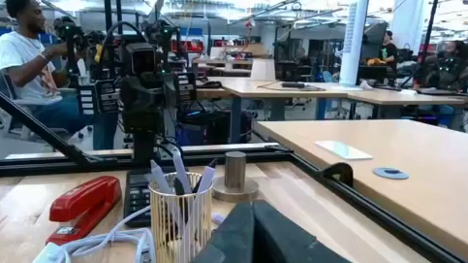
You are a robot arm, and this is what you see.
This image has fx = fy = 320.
Relative to the jaws, the side-to-side position of the gold pen holder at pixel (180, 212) is 6.0 centimetres left.
The gripper's remaining advance to be level with the gold pen holder is 23.5 centimetres.
